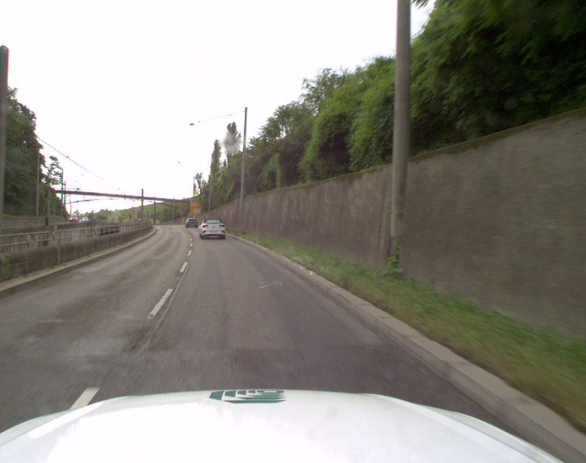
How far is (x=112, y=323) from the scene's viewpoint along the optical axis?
6394 mm

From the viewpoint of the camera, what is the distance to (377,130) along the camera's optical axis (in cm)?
1355

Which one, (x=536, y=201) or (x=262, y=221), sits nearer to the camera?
(x=536, y=201)

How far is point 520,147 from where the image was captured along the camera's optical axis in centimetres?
624

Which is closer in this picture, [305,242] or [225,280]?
[225,280]

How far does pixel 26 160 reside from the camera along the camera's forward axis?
209ft

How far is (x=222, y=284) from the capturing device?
34.0ft

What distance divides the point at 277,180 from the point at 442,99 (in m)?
23.6

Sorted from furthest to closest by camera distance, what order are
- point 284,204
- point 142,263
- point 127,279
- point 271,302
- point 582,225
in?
1. point 284,204
2. point 142,263
3. point 127,279
4. point 271,302
5. point 582,225

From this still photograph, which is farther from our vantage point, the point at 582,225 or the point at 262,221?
the point at 262,221

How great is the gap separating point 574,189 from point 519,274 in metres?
1.24

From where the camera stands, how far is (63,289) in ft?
31.1

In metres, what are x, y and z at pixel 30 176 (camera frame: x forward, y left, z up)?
(59.83, 37.02, 7.54)

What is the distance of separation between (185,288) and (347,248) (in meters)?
5.39

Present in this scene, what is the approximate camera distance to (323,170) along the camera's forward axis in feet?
73.2

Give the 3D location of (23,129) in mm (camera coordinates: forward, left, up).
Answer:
(72524, 46267, 17241)

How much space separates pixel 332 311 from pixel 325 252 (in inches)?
305

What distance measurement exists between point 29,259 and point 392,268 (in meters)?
8.84

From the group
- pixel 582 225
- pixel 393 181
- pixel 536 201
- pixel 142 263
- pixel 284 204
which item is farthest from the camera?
pixel 284 204

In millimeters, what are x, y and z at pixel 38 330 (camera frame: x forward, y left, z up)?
(5981, 3540, -1360)

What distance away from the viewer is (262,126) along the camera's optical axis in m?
35.6

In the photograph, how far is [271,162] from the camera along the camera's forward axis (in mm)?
37702

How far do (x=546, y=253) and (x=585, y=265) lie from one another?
1.89ft
